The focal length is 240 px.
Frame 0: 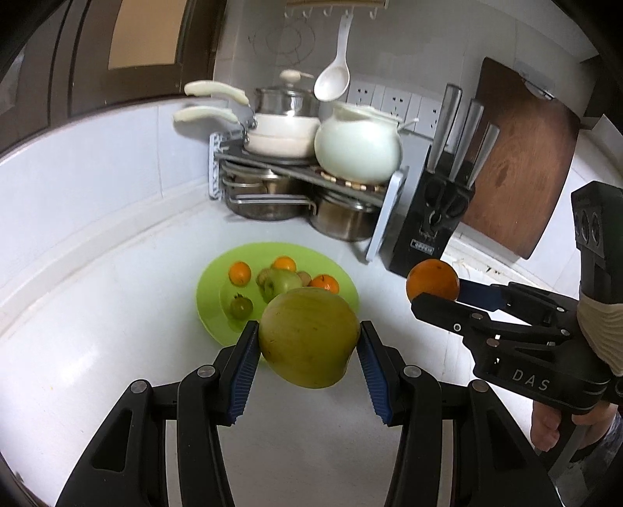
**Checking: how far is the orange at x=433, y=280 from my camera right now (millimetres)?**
About 147 mm.

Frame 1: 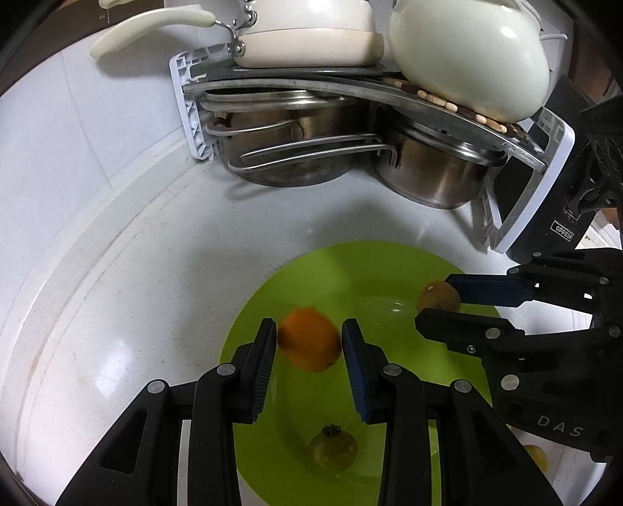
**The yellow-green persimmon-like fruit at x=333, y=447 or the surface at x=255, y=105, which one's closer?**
The yellow-green persimmon-like fruit at x=333, y=447 sits closer.

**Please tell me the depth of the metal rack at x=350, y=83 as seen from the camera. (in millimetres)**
I'd estimate 149 mm.

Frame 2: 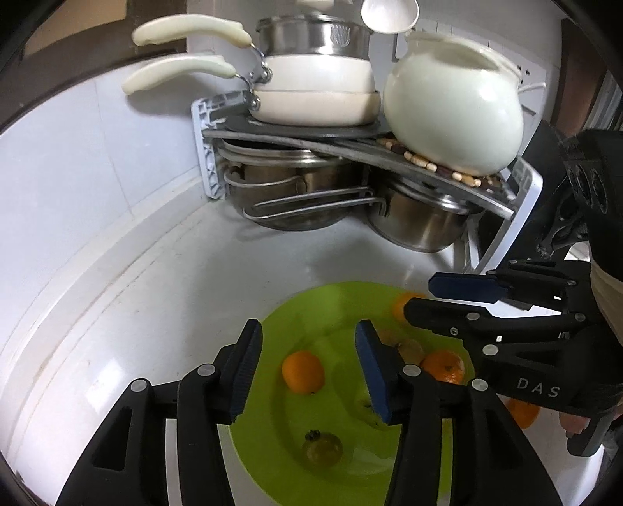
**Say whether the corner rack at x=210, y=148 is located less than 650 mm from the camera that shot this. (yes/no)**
Yes.

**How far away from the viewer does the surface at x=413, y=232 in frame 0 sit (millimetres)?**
377 mm.

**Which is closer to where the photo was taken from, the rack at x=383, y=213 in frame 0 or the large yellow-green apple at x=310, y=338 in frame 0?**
The large yellow-green apple, I think.

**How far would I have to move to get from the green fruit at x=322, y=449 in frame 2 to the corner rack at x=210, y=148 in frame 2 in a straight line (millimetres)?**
Close to 356 mm.

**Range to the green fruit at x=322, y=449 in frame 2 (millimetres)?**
That's 123 mm.

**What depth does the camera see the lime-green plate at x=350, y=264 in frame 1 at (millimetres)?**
Its depth is about 184 mm.

